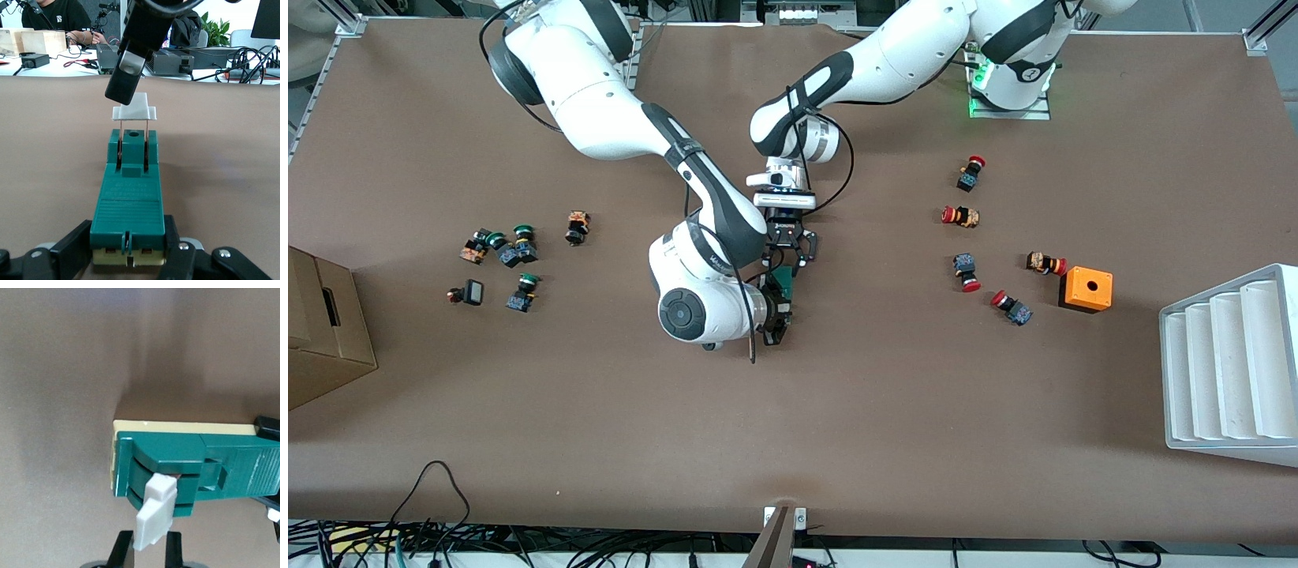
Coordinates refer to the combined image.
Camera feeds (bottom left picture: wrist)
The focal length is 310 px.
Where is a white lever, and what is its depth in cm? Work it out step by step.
Pixel: (155, 513)
Edges: (150, 544), (161, 474)
Size in pixels = √((161 − 150)² + (544 − 474)²) = 71 px
Physical size ≈ 3.6 cm
Depth = focal length × physical size ÷ size in pixels = 310 × 3.6 ÷ 71 = 15.7 cm
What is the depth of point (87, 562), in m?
0.250
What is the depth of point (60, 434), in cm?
19.1
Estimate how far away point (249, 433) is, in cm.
20.8
